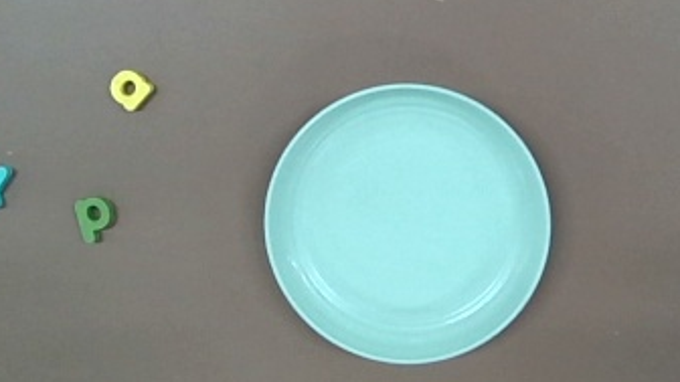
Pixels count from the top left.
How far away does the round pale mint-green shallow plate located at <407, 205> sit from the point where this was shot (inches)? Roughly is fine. The camera is 22in from the round pale mint-green shallow plate located at <407, 205>.
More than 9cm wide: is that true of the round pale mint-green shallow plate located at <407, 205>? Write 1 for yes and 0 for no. 1
